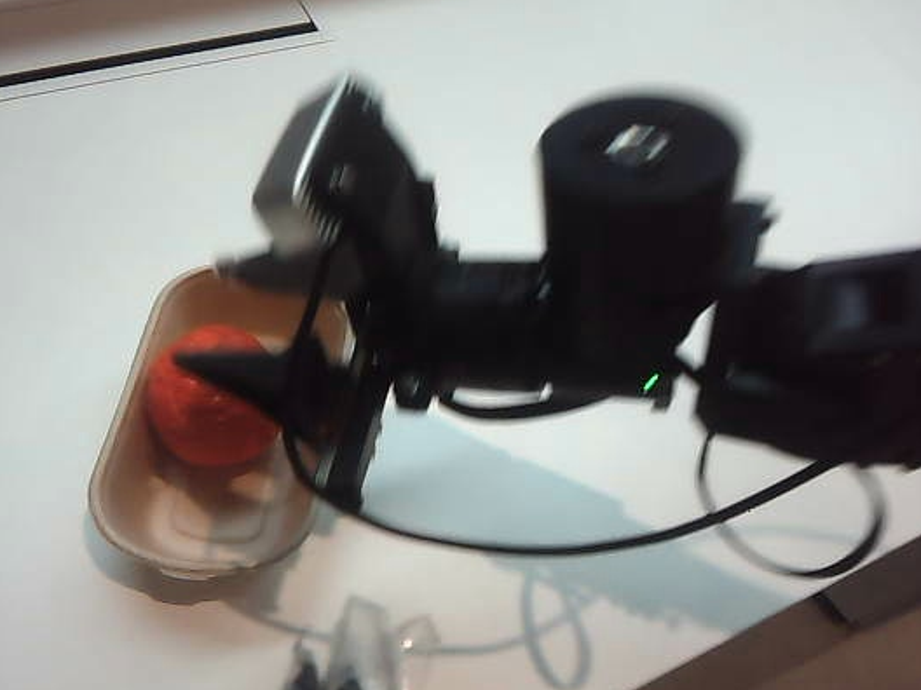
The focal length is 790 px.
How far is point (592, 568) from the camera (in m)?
0.452
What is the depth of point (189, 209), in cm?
56.3
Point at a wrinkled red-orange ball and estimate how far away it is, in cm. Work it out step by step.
Location: (208, 427)
Endpoints: (194, 329), (221, 466)
Size in pixels = sqrt((221 - 194)^2 + (466 - 329)^2) = 140 px
Actual size: about 7.5 cm
Depth = focal length * actual size / size in pixels = 790 * 7.5 / 140 = 42.3 cm
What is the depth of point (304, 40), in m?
0.681
